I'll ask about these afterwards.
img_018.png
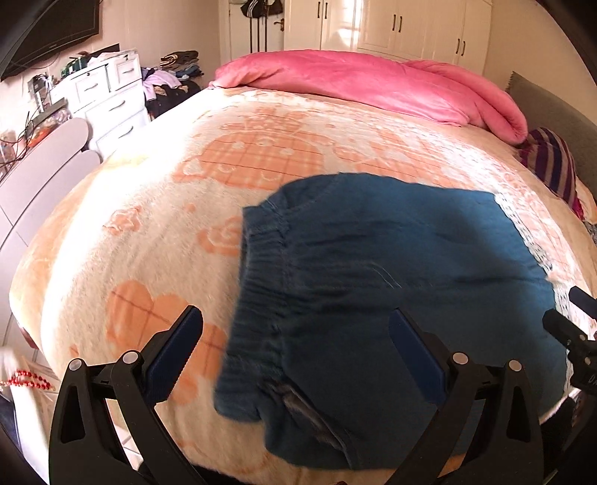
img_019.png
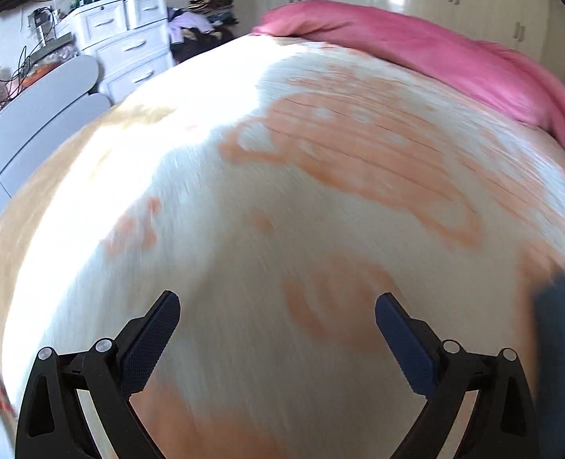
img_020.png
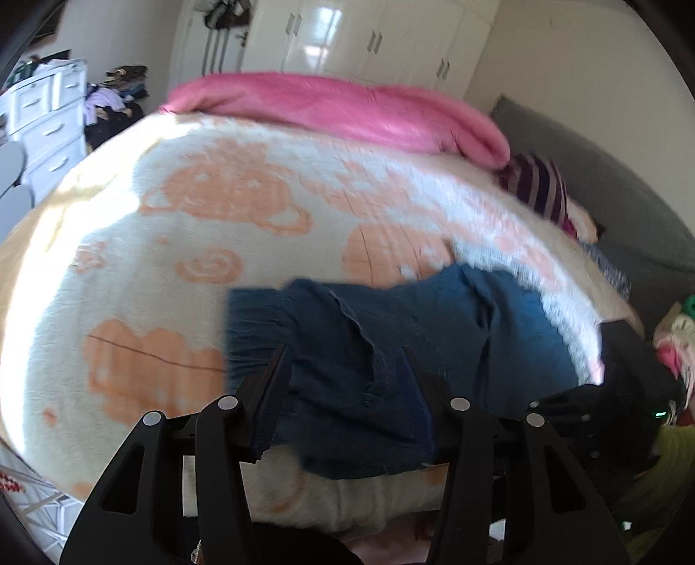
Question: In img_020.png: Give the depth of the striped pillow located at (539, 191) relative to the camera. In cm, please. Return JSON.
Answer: {"value_cm": 94.6}

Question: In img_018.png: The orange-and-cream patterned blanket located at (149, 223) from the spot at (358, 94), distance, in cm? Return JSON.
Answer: {"value_cm": 73.7}

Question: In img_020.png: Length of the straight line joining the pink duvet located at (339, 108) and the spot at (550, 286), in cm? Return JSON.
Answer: {"value_cm": 79.4}

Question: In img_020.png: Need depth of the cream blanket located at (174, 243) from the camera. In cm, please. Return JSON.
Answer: {"value_cm": 25.5}

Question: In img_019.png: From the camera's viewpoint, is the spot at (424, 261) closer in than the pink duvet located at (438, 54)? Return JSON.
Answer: {"value": true}

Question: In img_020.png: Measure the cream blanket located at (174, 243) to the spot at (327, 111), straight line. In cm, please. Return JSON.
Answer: {"value_cm": 70.6}

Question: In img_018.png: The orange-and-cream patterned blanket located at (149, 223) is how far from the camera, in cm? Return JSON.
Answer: {"value_cm": 24.6}

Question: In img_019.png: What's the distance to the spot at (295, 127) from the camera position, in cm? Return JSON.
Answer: {"value_cm": 22.3}

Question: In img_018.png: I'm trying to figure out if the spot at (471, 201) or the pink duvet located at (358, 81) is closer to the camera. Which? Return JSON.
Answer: {"value": "spot at (471, 201)"}

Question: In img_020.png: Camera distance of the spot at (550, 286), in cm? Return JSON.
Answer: {"value_cm": 45.3}

